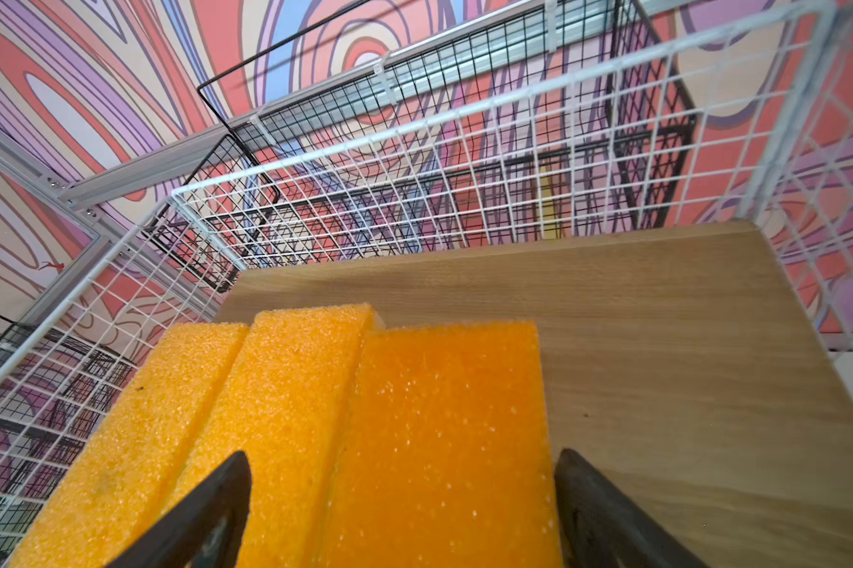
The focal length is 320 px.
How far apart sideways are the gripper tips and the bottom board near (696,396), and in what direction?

9.1 centimeters right

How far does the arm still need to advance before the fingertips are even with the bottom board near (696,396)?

1.3 centimeters

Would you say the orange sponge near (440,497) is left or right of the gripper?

right

